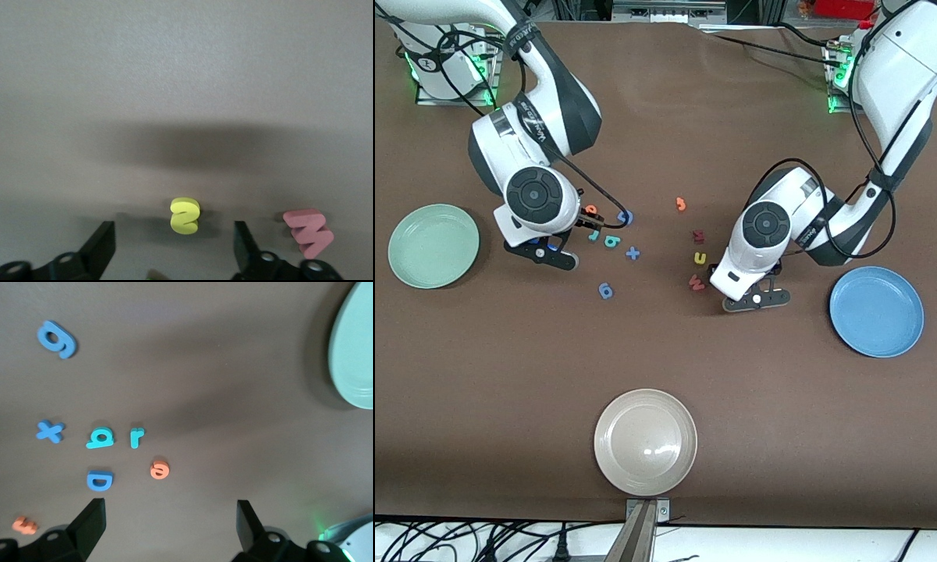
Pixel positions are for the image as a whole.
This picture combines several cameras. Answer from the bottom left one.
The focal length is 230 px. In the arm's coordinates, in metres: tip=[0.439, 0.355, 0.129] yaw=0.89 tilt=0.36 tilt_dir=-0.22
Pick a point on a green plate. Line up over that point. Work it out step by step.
Green plate: pixel (355, 358)
Where the gripper would land: (159, 425)
Offset right in the picture ≈ 0.254 m
Offset up in the picture ≈ 0.074 m
Picture right, in the arm's axes = (cos(yaw), sin(yaw)) = (cos(0.89), sin(0.89)) = (0.629, 0.777)
Picture up, in the arm's axes = (-sin(yaw), cos(yaw)) = (-0.777, 0.629)
Move = offset right * picture right + offset up * picture up = 0.254 * (0.629, 0.777) + 0.074 * (-0.777, 0.629) = (0.102, 0.244) m
New position = tip + move = (0.439, 0.355) + (0.102, 0.244) = (0.541, 0.599) m
Distance to move = sqrt(0.102^2 + 0.244^2) = 0.264 m
Lined up before the move (within 0.02 m)? 0.264 >= 0.02, so no
